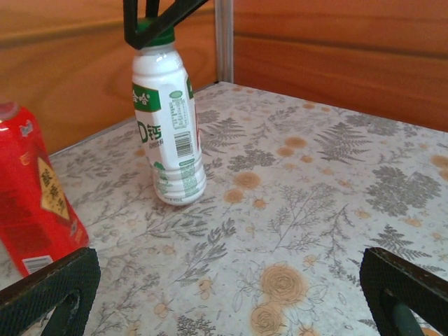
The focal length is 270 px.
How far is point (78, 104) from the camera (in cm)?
53.9
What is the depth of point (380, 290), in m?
0.083
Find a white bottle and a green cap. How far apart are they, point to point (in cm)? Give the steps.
White bottle: at (162, 92), depth ≈ 25.5 cm
Green cap: at (165, 38), depth ≈ 23.5 cm
Offset in the image plane ≈ 4.3 cm
Depth offset = 25.5 - 23.5 = 2.0 cm
Straight-line distance = √(offset in the image plane² + depth offset²) = √(4.3² + 2.0²) = 4.7 cm
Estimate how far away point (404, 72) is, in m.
0.558
